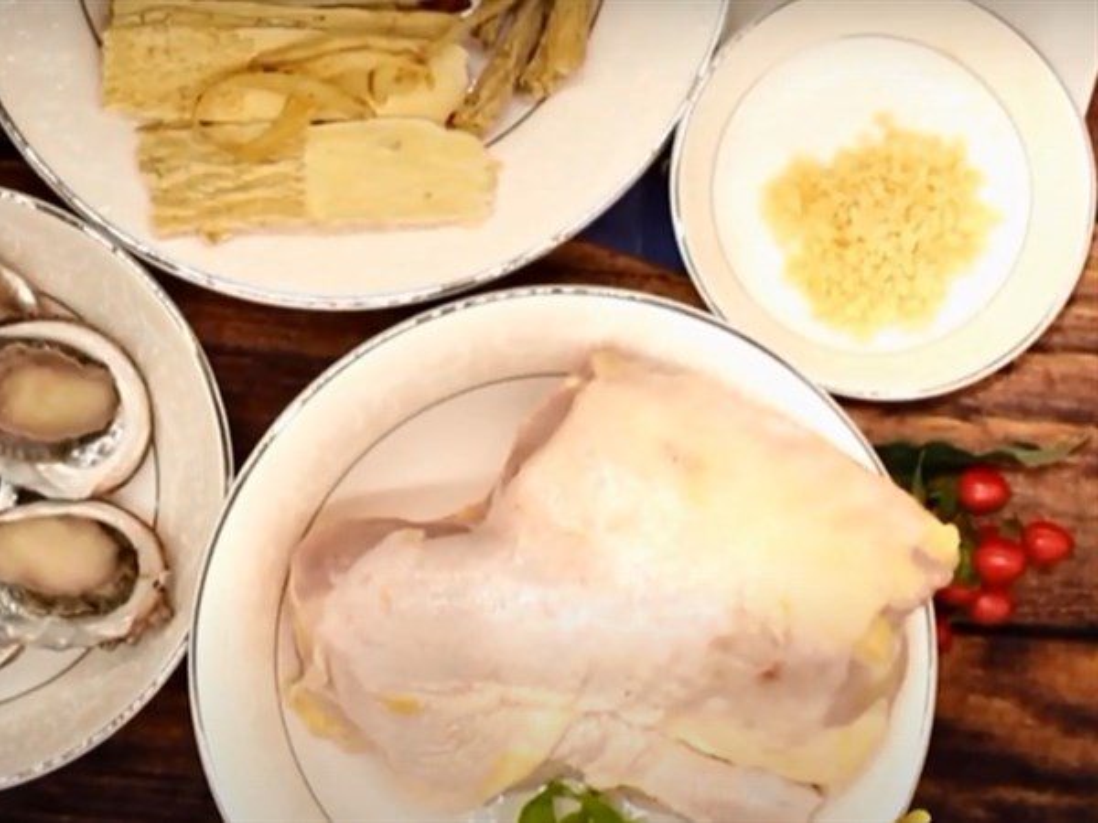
- Would you say the minced garlic lies more than 200 centimeters from where the camera is?
- No
- how far away is the dried tofu skin strip at 224,55 from the camera in this shot
- 93.6 centimeters or so.
- How far away does the spot at pixel 538,39 sit from the point where this was shot?
- Close to 94.2 centimeters.
- From the camera, how far is the spot at pixel 789,244?
- Around 97.9 centimeters.
- Compute the depth of the spot at pixel 606,672 in camera coordinates.
- About 88.8 centimeters from the camera.
- What depth would a depth sensor at the camera report for the spot at pixel 238,370?
- 98.4 centimeters from the camera.
- How far do you reckon the spot at pixel 789,244 is from the minced garlic at 879,227?
- It comes to 3.2 centimeters.
- What's the spatial distance between the dried tofu skin strip at 224,55 and the spot at pixel 606,672?
- I get 24.7 centimeters.
